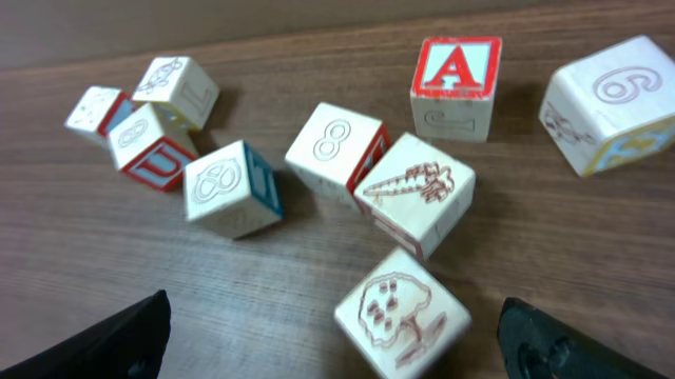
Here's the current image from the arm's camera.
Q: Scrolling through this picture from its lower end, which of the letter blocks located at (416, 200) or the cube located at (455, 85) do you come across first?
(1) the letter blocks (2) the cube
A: 1
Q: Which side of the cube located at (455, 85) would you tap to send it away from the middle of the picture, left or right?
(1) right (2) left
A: 2
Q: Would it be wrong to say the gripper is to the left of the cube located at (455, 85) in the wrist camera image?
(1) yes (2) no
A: 2
